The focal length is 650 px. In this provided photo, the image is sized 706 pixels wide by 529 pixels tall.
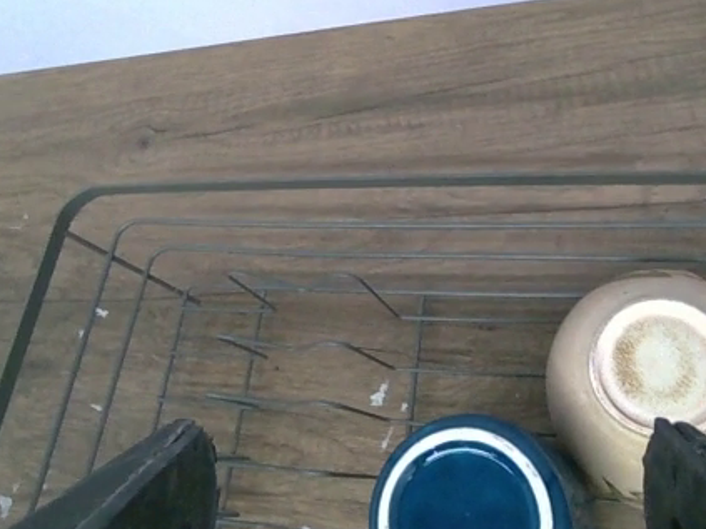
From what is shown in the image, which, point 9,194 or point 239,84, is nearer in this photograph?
point 239,84

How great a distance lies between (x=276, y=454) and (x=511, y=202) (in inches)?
8.40

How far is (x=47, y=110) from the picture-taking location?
2.013 feet

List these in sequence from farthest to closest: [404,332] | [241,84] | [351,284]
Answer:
[241,84]
[351,284]
[404,332]

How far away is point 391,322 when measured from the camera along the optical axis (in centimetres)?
41.0

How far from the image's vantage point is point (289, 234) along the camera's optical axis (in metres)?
0.464

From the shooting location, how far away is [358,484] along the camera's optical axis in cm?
38.4

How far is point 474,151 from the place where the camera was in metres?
0.430

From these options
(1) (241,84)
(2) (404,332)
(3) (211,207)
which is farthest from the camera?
(1) (241,84)

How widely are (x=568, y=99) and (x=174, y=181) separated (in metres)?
0.298

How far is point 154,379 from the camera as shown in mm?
464

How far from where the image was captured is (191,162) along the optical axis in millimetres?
524

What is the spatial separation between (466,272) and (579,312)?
0.394 feet

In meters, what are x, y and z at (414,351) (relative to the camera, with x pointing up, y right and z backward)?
(-0.052, 0.038, -0.397)

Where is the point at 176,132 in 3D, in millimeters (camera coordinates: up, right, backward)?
(108, -143, -541)

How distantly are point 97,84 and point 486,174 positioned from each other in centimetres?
38.0

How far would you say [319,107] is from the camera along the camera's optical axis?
49.4 cm

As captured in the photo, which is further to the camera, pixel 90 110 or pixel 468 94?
pixel 90 110

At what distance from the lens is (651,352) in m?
0.263

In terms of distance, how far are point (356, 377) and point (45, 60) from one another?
447 millimetres

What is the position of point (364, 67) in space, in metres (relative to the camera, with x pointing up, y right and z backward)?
(0.151, 0.009, -0.492)

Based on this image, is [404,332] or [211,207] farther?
[211,207]

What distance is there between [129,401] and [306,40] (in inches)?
11.91
